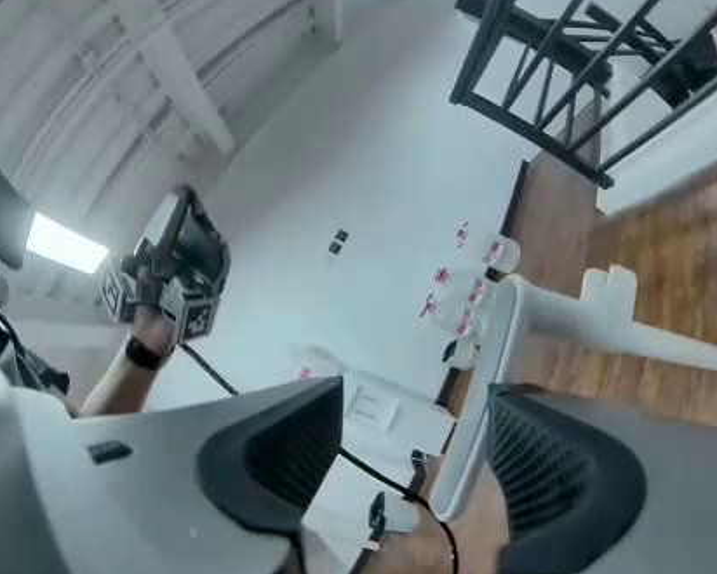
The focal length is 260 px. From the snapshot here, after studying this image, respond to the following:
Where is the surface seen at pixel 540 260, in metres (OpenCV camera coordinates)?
(1.167, -0.154, 1.426)

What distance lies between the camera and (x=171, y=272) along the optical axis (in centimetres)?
29.4

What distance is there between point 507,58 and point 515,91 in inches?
119.86

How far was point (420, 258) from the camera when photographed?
2166 mm

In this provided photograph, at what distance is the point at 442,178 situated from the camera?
2201mm

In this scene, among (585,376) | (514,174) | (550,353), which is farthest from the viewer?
(514,174)

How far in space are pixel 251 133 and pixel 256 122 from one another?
0.126 meters

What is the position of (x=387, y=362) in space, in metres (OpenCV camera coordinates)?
(0.220, 0.617, 2.104)

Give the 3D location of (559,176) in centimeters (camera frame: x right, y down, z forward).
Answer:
(148.1, -81.4, 147.6)

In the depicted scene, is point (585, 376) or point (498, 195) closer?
point (585, 376)

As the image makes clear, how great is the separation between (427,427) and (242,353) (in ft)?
5.000

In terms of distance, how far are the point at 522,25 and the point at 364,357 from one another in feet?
8.636

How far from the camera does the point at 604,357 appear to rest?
2.285 feet

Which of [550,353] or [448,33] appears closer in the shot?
[550,353]

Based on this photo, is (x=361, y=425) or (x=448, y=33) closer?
(x=361, y=425)

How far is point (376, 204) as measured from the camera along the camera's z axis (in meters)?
2.201

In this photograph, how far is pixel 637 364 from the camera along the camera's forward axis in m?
0.542

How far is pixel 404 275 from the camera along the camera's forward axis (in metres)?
2.160

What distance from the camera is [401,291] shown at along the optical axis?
2151mm

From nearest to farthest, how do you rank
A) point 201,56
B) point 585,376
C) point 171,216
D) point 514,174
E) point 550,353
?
point 171,216
point 585,376
point 550,353
point 201,56
point 514,174

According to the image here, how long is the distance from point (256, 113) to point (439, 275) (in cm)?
234.0

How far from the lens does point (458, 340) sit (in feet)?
6.100

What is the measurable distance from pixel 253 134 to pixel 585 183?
9.102 ft
